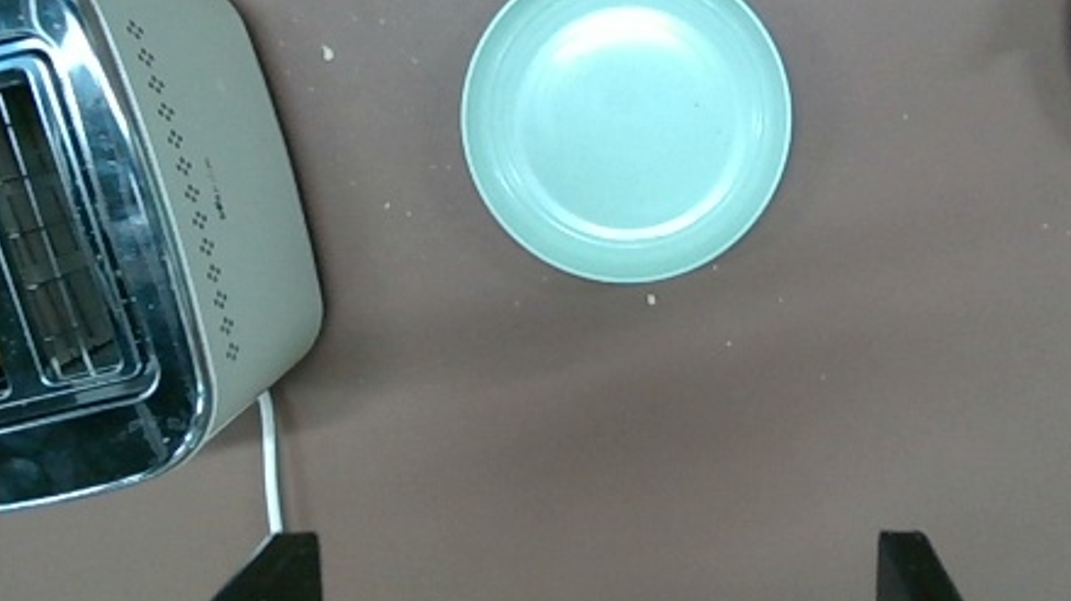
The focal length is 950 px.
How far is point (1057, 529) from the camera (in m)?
0.636
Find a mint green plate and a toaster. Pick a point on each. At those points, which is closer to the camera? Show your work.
Mint green plate: at (624, 113), depth ≈ 58.3 cm
Toaster: at (88, 100), depth ≈ 40.4 cm
Comparison: 40.4 < 58.3
Closer to the camera: toaster
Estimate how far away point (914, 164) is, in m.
0.599
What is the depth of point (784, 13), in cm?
58.3
